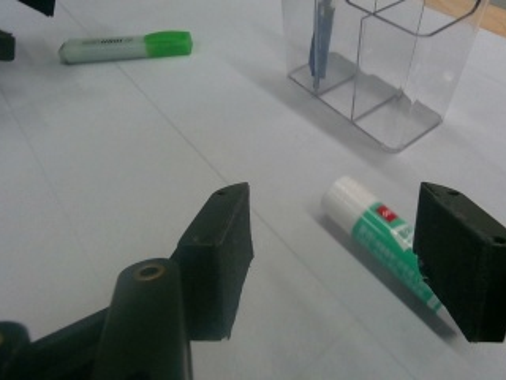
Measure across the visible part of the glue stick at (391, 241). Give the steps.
Actual span ≈ 2.4 cm
Endpoints: (376, 259), (408, 223)
Span in the image = √((408 − 376)² + (259 − 223)²) = 48 px
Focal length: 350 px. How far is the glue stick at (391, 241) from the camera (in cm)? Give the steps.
Depth = focal length × actual span / span in the image = 350 × 2.4 / 48 = 17.5 cm
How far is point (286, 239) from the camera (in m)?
0.201
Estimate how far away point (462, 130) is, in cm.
25.2
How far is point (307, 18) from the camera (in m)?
0.236
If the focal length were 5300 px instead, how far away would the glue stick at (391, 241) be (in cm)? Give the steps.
Depth = focal length × actual span / span in the image = 5300 × 2.4 / 48 = 265.0 cm
